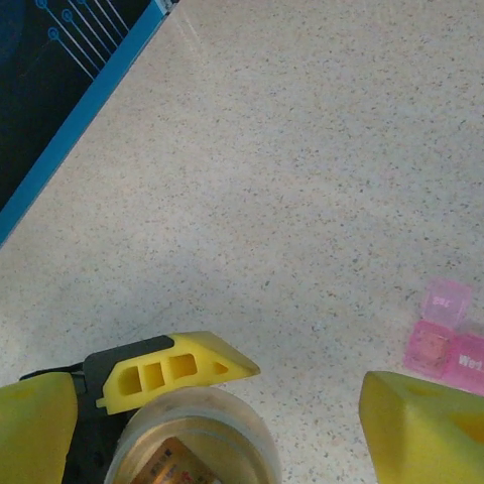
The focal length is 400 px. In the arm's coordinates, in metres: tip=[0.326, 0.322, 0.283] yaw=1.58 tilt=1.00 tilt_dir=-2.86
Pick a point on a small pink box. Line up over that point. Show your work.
Small pink box: at (475, 355)
Going straight down, the gripper lands at: (346, 434)
Error right in the picture ≈ 0.099 m
Error up in the picture ≈ 0.048 m
Picture right, in the arm's axes = (cos(yaw), sin(yaw)) = (cos(1.58), sin(1.58)) = (-0.009, 1.000)
Picture up, in the arm's axes = (-sin(yaw), cos(yaw)) = (-1.000, -0.009)
Move = error right × picture right + error up × picture up = 0.099 × (-0.009, 1.000) + 0.048 × (-1.000, -0.009) = (-0.049, 0.099) m
Target = tip + move = (0.326, 0.322) + (-0.049, 0.099) = (0.277, 0.421) m
Distance to move = √((-0.049)² + 0.099²) = 0.110 m
Lined up before the move (within 0.02 m)? 0.110 ≥ 0.02, so no
